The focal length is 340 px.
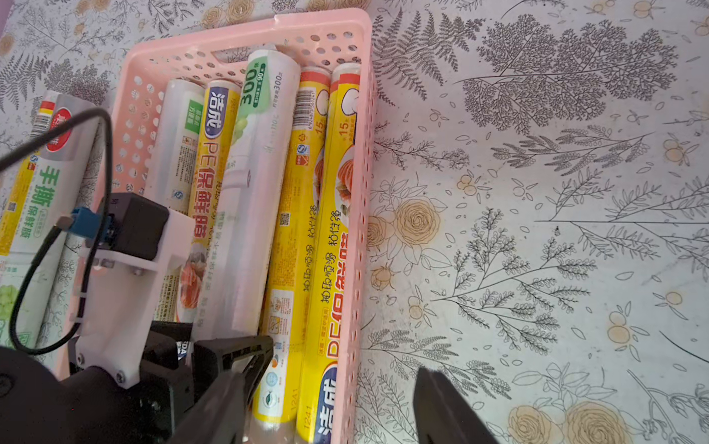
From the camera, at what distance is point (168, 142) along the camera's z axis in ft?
1.098

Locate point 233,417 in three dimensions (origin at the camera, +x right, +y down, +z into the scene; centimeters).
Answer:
(-2.9, 4.3, 8.1)

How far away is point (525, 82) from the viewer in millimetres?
308

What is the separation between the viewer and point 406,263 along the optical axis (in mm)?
304

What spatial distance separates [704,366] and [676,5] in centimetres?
25.7

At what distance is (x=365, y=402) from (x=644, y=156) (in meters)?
0.283

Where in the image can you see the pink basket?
(366,155)

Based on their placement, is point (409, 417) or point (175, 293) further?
point (175, 293)

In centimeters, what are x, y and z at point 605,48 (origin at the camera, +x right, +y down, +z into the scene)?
(20.9, -13.7, 29.7)

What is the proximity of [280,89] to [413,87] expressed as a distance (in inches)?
5.08

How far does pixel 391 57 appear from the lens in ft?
1.122

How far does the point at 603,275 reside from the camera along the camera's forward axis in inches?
10.62

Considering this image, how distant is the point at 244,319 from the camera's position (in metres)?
0.258

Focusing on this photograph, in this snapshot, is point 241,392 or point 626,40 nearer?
point 241,392

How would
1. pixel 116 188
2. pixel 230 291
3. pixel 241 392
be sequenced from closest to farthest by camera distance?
pixel 241 392 → pixel 230 291 → pixel 116 188

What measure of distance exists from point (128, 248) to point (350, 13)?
0.227 metres

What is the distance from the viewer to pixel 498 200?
0.296 metres

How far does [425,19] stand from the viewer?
341mm
